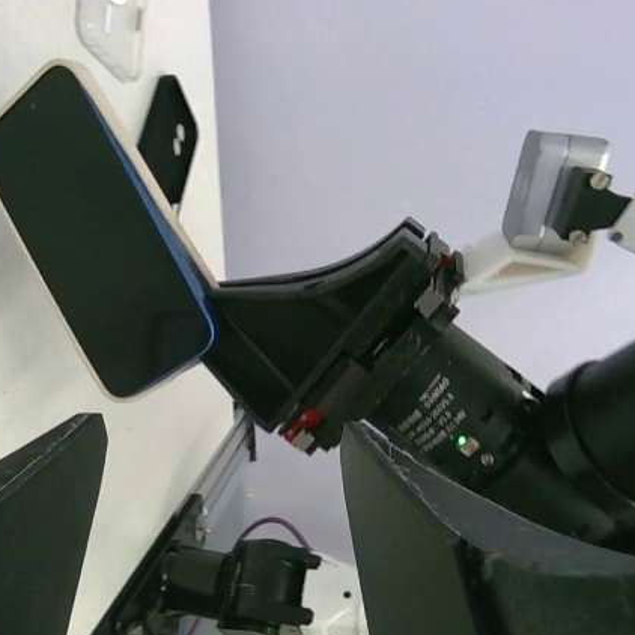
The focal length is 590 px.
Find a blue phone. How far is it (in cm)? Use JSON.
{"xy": [121, 276], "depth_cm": 26.0}
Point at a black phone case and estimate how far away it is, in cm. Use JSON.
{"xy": [169, 137], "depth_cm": 51.9}
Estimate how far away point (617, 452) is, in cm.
21.2
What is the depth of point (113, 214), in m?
0.256
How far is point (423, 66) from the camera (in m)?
0.615
